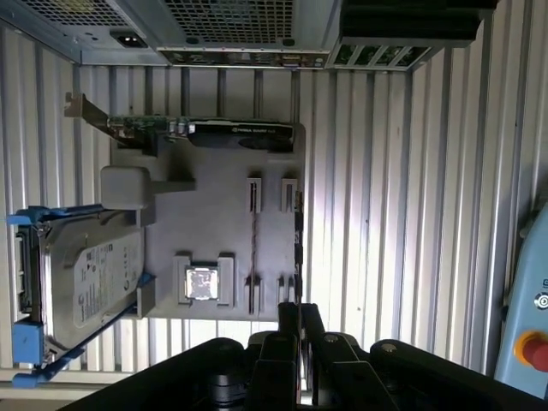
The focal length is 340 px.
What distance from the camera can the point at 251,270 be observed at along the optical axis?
363mm

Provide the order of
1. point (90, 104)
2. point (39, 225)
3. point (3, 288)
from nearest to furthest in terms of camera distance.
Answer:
1. point (39, 225)
2. point (90, 104)
3. point (3, 288)

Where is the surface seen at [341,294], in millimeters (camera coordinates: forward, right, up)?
(374, 74, -94)

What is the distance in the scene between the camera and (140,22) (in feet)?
0.833

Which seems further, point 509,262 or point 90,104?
point 509,262

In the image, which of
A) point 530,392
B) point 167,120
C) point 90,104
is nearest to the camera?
point 90,104

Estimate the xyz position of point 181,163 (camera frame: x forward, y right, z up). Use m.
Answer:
(0.358, -0.098, 0.048)

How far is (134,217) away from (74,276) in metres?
0.098

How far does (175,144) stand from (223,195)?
74 millimetres

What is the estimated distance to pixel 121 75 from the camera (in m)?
0.357

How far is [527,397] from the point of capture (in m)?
0.081

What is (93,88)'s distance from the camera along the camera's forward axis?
0.359 m

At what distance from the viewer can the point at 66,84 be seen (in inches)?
14.13

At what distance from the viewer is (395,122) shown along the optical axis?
1.166ft

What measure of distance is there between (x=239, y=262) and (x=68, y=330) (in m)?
0.169

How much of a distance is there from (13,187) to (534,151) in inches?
22.36

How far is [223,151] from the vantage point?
1.169 ft

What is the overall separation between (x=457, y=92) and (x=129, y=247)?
37.1 centimetres

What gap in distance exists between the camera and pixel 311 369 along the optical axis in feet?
0.401

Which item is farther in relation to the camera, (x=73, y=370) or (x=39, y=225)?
(x=73, y=370)

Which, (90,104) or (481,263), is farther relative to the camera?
(481,263)

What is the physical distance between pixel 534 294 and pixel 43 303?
16.81 inches

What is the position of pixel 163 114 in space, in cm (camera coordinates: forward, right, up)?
(36.0, -11.8, 10.1)
